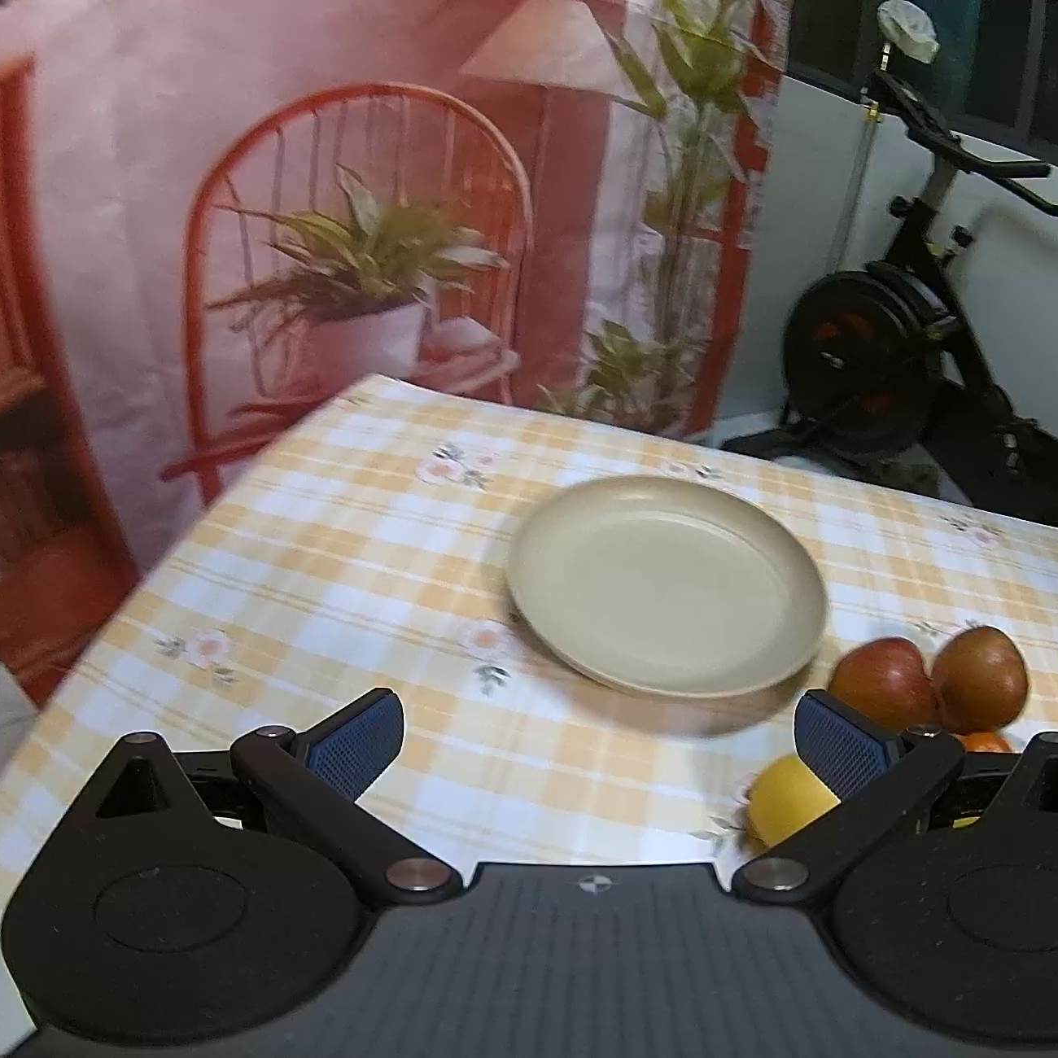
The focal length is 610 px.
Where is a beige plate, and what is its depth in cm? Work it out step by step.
Location: (661, 585)
Opposite edges: (508, 561), (825, 612)
Size in pixels = √((825 - 508)² + (612 - 561)²) = 321 px
True size ≈ 19.6 cm
Distance from the camera = focal length · true size / size in pixels = 610 · 19.6 / 321 = 37.2 cm
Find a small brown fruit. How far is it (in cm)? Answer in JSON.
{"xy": [977, 674], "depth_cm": 28.6}
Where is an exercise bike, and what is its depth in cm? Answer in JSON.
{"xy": [869, 336], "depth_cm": 127.4}
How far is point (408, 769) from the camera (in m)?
0.269
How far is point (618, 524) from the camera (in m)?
0.422
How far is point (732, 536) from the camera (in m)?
0.423
